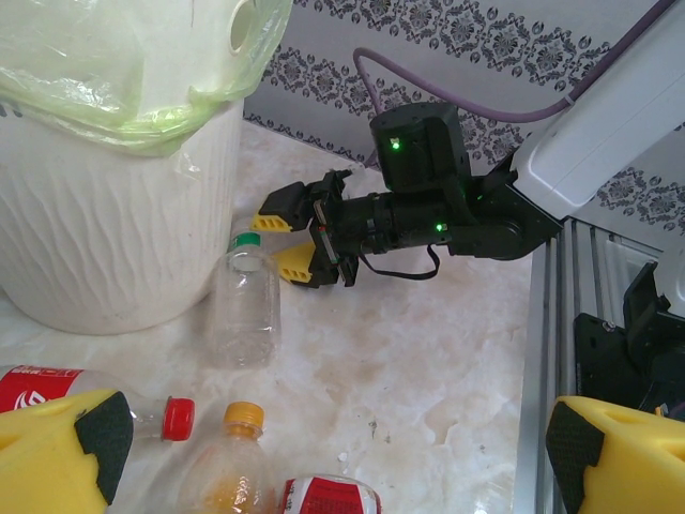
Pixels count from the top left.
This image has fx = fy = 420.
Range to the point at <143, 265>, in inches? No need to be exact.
Estimated at 13 inches.

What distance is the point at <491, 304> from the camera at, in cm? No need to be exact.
The camera is 50 centimetres from the point at <491, 304>.

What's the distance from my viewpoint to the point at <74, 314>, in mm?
It's roughly 353 millimetres from the lens.

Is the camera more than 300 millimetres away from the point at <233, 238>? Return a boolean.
True

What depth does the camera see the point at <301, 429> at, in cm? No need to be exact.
It's about 36 centimetres away.

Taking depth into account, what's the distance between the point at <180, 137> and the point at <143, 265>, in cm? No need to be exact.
It's about 12 centimetres.

